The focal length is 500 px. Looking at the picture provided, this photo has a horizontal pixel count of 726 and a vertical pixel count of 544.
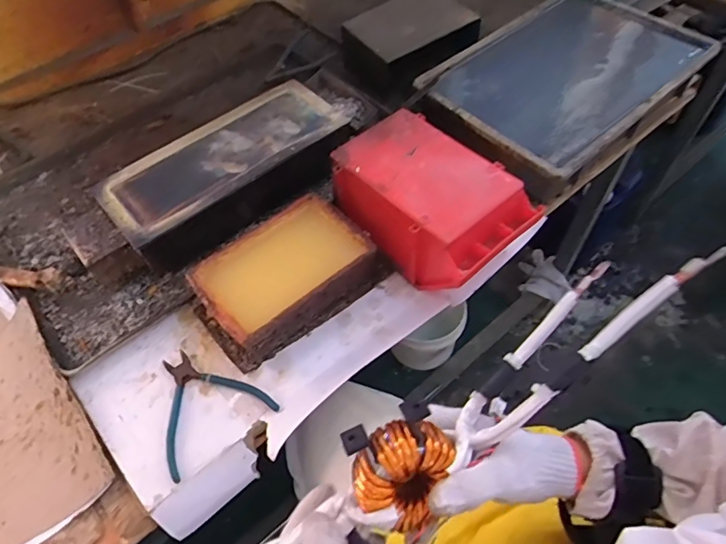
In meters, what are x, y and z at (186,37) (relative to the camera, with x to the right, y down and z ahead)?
(-0.366, -0.487, 1.031)

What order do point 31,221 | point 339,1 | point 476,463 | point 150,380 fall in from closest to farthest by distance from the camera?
point 476,463
point 150,380
point 31,221
point 339,1

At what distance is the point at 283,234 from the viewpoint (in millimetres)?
637

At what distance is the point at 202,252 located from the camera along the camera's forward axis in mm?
686

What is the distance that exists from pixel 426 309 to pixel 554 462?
272 millimetres

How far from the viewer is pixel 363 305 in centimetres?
63.4

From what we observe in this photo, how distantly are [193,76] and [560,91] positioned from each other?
2.147ft

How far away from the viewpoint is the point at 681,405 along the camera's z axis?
4.564 ft

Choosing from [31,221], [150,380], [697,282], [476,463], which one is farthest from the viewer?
[697,282]

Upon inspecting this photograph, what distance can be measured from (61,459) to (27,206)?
41.2cm

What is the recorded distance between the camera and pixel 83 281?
26.43 inches

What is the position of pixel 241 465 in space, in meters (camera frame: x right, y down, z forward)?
(-0.134, 0.213, 0.548)

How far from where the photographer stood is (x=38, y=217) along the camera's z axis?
0.748 m

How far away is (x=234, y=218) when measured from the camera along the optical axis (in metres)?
0.695

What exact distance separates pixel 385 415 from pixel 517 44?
2.204 feet

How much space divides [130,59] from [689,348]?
1696 mm

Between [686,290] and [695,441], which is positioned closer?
[695,441]

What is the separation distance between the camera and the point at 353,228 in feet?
2.051

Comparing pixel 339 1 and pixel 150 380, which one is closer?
pixel 150 380

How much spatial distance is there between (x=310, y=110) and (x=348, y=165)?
16.6cm

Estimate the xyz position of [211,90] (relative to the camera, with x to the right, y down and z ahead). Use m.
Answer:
(-0.271, -0.324, 0.889)

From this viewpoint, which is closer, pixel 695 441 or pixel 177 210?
pixel 695 441

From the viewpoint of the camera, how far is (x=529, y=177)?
715 millimetres
